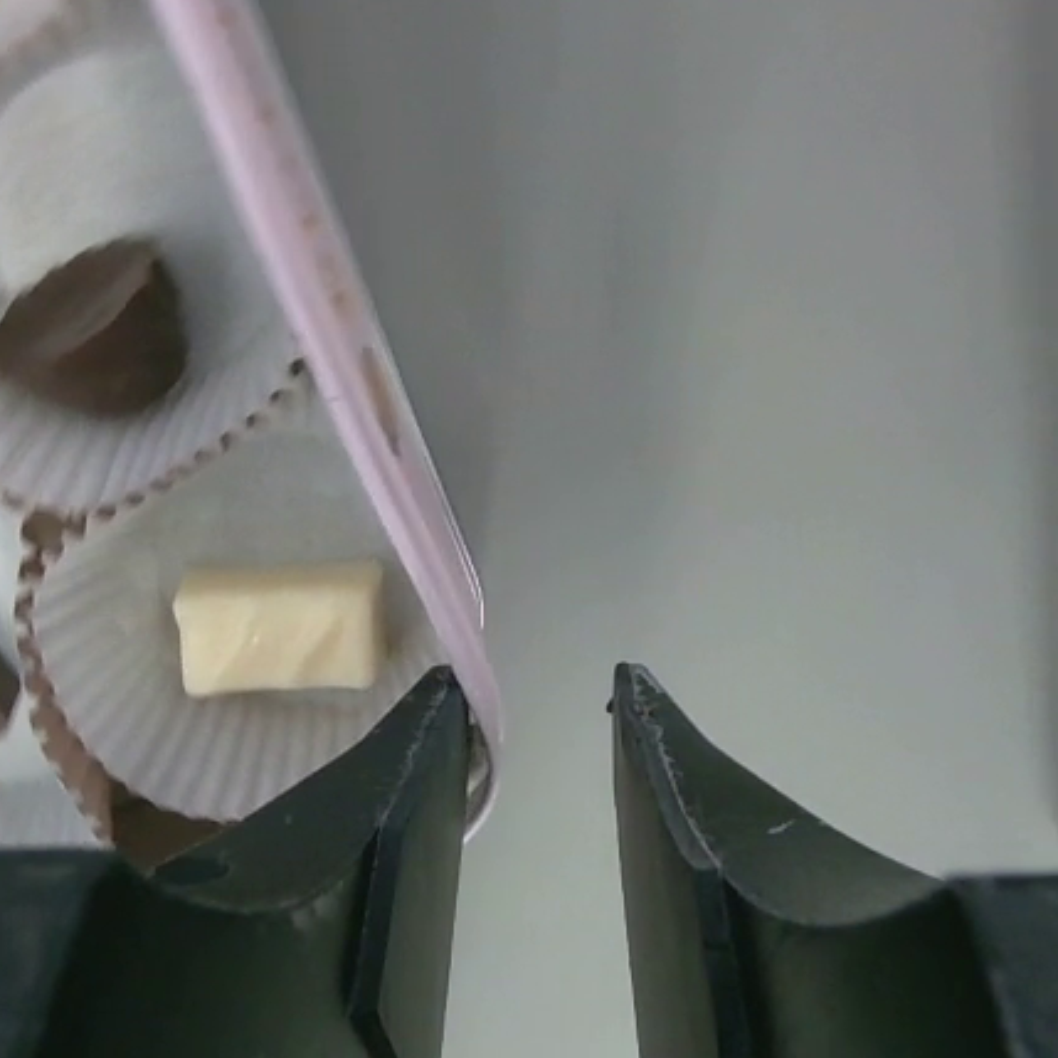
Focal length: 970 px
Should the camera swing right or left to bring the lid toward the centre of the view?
left
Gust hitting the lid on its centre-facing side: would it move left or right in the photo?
left
